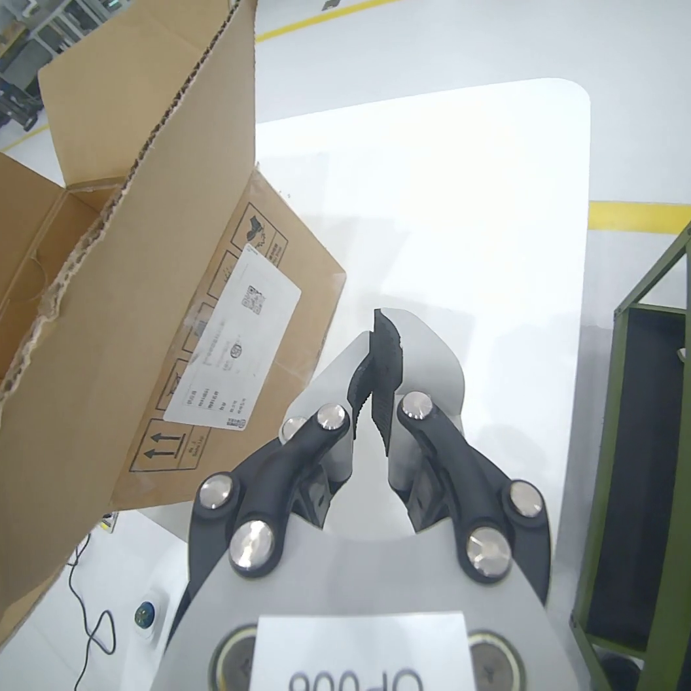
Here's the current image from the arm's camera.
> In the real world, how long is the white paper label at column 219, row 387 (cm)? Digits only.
12.4
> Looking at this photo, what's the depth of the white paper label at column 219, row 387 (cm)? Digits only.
21.8
